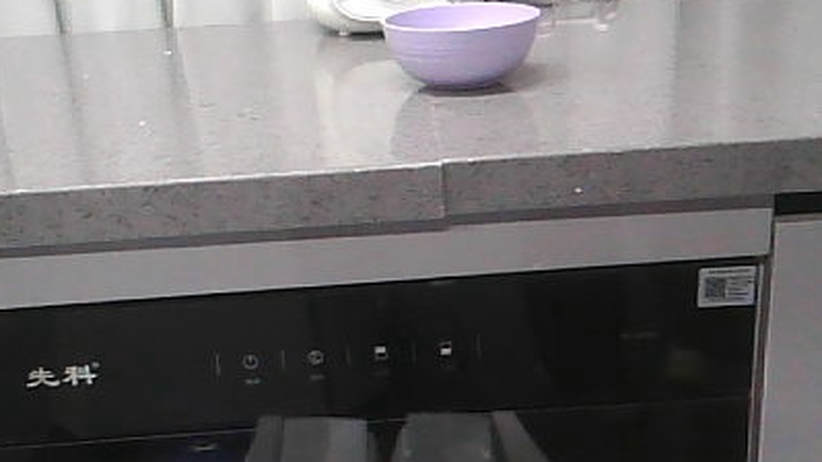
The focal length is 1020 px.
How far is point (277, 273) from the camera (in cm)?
71.8
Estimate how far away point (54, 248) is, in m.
0.70
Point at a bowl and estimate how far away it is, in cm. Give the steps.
Pixel: (456, 46)
Opposite edges: (388, 45), (530, 45)
Span in pixels = 530 - 388 = 142 px
True span ~ 11.7 cm
Depth = focal length * true span / span in pixels = 1020 * 11.7 / 142 = 84.0 cm
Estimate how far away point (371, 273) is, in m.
0.72
